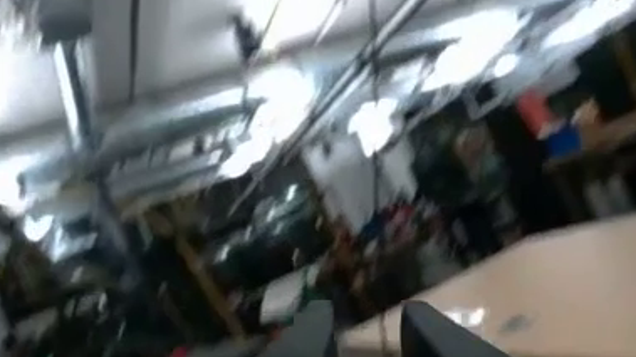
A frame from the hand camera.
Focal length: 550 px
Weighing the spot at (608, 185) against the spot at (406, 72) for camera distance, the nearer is the spot at (608, 185).
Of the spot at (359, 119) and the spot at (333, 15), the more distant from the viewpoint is the spot at (359, 119).
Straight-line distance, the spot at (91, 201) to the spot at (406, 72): 10.2 feet.
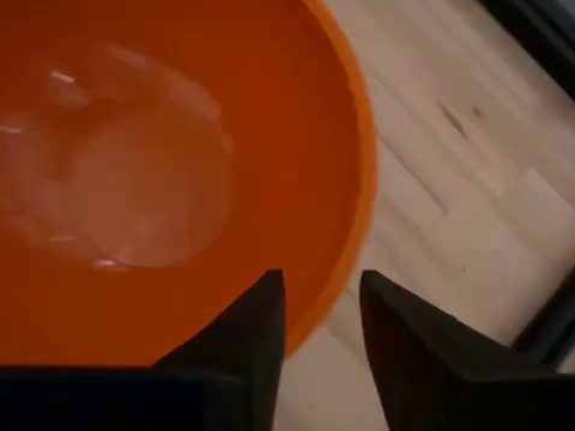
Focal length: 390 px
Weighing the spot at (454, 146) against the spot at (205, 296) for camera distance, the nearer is the spot at (205, 296).
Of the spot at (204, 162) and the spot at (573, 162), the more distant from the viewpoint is the spot at (573, 162).
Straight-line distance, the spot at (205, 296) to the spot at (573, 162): 0.9 feet.
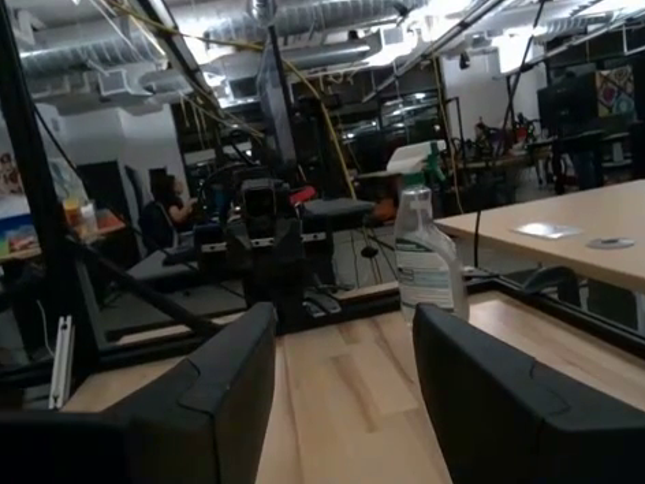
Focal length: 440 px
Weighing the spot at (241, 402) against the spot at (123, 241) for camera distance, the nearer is the spot at (241, 402).
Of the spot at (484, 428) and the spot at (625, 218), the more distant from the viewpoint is the spot at (625, 218).
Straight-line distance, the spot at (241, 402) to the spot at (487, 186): 16.5 feet.
